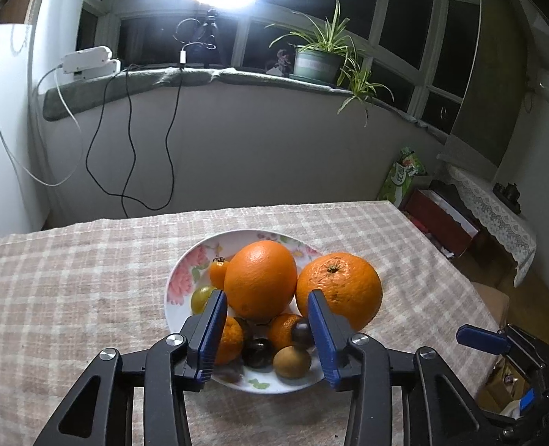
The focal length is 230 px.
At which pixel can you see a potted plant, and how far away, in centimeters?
(315, 63), 55.1 centimeters

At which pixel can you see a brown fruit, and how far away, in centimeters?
[291,361], 14.7 centimeters

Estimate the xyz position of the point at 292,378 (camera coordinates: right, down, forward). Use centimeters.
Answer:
(1.4, 11.8, 14.8)

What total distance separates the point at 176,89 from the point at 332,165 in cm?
52.5

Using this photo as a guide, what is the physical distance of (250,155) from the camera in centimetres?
60.3

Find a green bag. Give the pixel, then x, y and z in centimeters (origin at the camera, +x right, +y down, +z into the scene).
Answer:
(401, 176), at (50.5, -18.8, 81.5)

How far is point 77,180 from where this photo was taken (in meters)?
0.413

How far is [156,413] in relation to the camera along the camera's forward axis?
4.0cm

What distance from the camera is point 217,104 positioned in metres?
0.483

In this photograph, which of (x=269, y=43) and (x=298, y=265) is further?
(x=269, y=43)

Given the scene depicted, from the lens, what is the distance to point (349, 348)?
71 millimetres

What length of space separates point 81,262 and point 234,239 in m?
0.198

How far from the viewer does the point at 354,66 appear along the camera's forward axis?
18.00 inches

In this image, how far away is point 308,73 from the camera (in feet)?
1.888

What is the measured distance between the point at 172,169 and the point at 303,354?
0.530 meters

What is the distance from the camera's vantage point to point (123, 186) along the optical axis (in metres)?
0.481

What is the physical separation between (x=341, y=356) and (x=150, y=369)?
0.064m

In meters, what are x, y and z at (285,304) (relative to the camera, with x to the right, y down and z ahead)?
(0.009, 0.068, 0.186)

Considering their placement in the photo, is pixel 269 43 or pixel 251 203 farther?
pixel 269 43

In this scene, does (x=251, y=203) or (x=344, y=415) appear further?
(x=251, y=203)

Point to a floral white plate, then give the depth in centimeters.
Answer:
(181, 283), 19.8 centimeters
